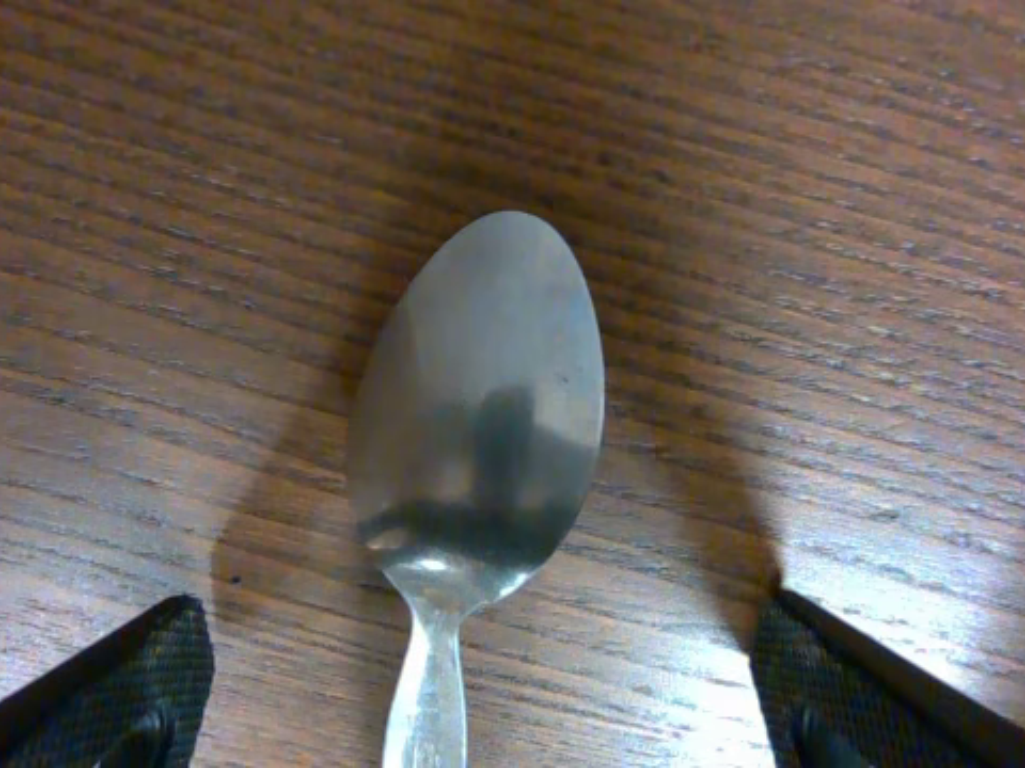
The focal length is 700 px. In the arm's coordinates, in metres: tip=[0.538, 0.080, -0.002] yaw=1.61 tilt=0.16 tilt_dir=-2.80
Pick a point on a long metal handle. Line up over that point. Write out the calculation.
Long metal handle: pixel (426, 732)
Spot straight below the gripper: (479, 630)
Error right in the image ≈ -0.006 m
Error up in the image ≈ -0.009 m
Image right, in the arm's axes = (cos(yaw), sin(yaw)) = (cos(1.61), sin(1.61)) = (-0.039, 0.999)
Image up, in the arm's axes = (-sin(yaw), cos(yaw)) = (-0.999, -0.039)
Move = error right × image right + error up × image up = -0.006 × (-0.039, 0.999) + (-0.009) × (-0.999, -0.039) = (0.009, -0.006) m
Target = tip + move = (0.538, 0.080) + (0.009, -0.006) = (0.547, 0.074) m
Length of the move = √(0.009² + (-0.006)²) = 0.011 m
Lined up already (within 0.02 m)? 0.011 < 0.02, so yes
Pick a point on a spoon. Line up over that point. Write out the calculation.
Spoon: pixel (477, 414)
Spot straight below the gripper: (479, 630)
Error right in the image ≈ 0.000 m
Error up in the image ≈ 0.035 m
Image right, in the arm's axes = (cos(yaw), sin(yaw)) = (cos(1.61), sin(1.61)) = (-0.039, 0.999)
Image up, in the arm's axes = (-sin(yaw), cos(yaw)) = (-0.999, -0.039)
Move = error right × image right + error up × image up = 0.000 × (-0.039, 0.999) + 0.035 × (-0.999, -0.039) = (-0.035, -0.001) m
Target = tip + move = (0.538, 0.080) + (-0.035, -0.001) = (0.503, 0.079) m
Length of the move = √((-0.035)² + (-0.001)²) = 0.035 m
Lined up already (within 0.02 m)? 0.035 ≥ 0.02, so no
